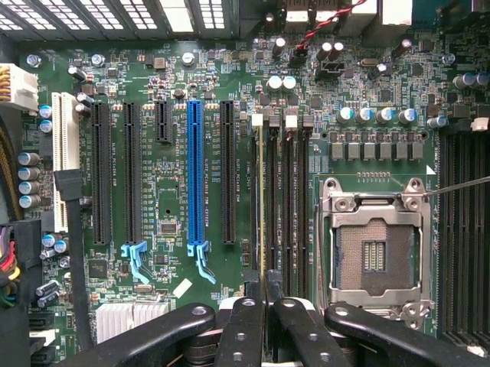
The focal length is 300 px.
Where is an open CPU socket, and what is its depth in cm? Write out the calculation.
Pixel: (374, 252)
Opposite edges: (320, 254), (431, 251)
Span in the image = sqrt((431 - 320)^2 + (254 - 251)^2) = 111 px
Real span ≈ 7.5 cm
Distance = focal length * real span / span in the image = 300 * 7.5 / 111 = 20.3 cm
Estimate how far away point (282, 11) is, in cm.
18.5
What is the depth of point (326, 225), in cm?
19.8
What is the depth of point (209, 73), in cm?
19.7
